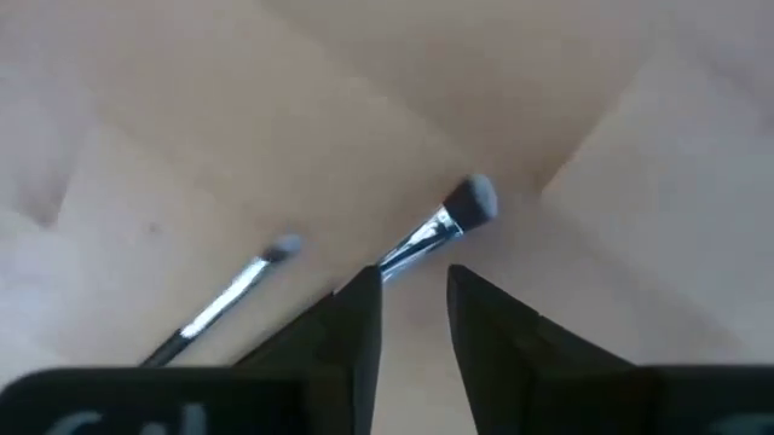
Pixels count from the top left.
- By how much should the gripper move forward to bring its tips level with the ferrule at <416, 242> (metres)? Answer in JSON.
- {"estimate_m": 0.026}
- How far must I translate sideways so my jaws align with the ferrule at <416, 242> (metres)? Answer in JSON. Count right as positive.
- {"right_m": -0.001}
